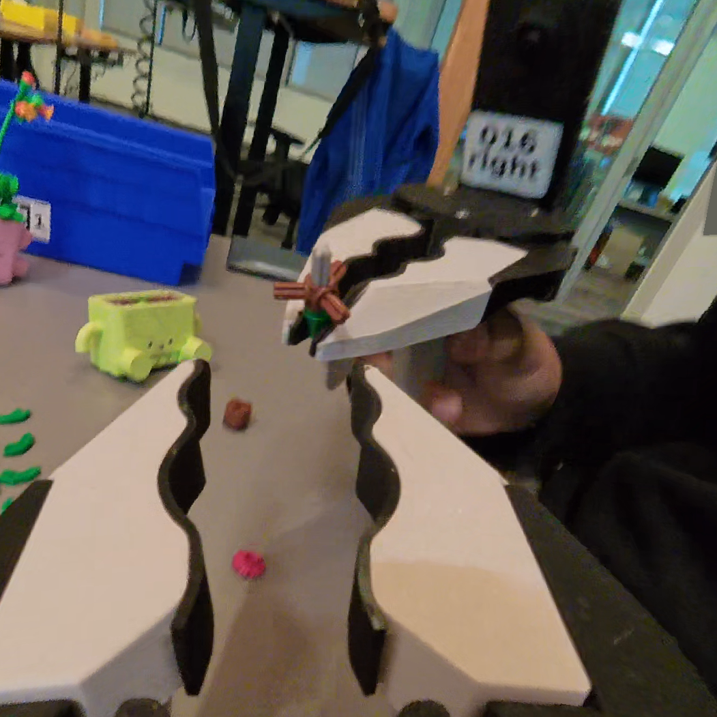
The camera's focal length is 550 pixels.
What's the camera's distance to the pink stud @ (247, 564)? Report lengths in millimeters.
224mm
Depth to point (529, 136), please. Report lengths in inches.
9.9in
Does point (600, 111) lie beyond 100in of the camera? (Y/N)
Y
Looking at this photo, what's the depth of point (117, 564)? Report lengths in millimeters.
71mm
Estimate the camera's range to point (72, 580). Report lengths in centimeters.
6.8cm
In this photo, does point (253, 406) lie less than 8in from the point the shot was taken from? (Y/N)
N
